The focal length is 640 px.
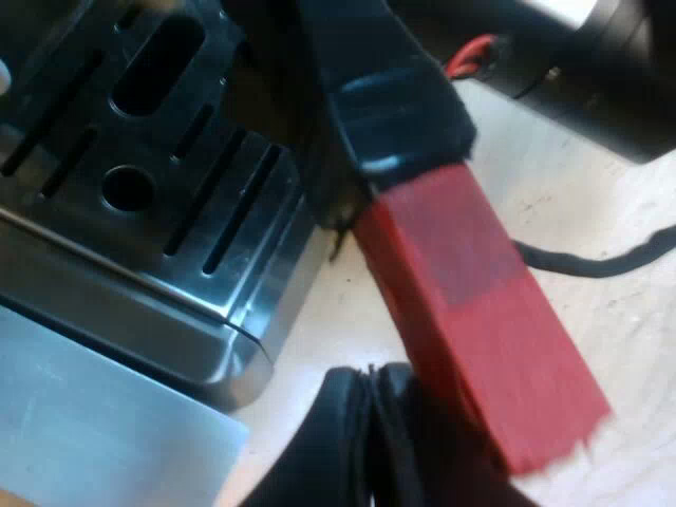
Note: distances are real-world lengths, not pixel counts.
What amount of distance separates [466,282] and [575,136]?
305 millimetres

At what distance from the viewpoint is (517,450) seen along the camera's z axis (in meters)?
0.090

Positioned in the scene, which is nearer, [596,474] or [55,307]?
[55,307]

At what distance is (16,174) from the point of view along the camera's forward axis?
232mm

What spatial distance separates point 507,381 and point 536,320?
0.011 meters

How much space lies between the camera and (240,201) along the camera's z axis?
0.806 ft

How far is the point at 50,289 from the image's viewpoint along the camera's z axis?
0.222 meters

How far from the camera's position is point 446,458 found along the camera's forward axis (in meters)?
0.081

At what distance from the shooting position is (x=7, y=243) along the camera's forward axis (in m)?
0.225

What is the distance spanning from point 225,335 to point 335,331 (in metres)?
0.078

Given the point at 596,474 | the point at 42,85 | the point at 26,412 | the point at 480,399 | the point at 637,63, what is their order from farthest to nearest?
the point at 596,474 → the point at 42,85 → the point at 26,412 → the point at 637,63 → the point at 480,399

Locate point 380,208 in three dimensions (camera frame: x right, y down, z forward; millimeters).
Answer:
(5, -9, 99)

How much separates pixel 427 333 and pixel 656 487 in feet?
0.877

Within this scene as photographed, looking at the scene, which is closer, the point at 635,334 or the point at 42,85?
the point at 42,85

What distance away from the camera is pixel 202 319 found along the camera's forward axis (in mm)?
228

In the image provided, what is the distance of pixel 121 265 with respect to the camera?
8.95 inches

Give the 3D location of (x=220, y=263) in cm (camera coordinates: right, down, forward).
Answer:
(-4.7, -0.2, 23.6)

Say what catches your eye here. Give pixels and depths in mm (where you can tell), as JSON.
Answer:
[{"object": "flat grey metal plate", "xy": [95, 423], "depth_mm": 213}, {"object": "red block", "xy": [481, 317], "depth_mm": 95}, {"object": "pale table", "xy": [592, 190], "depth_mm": 359}, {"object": "black cable", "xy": [601, 267]}]
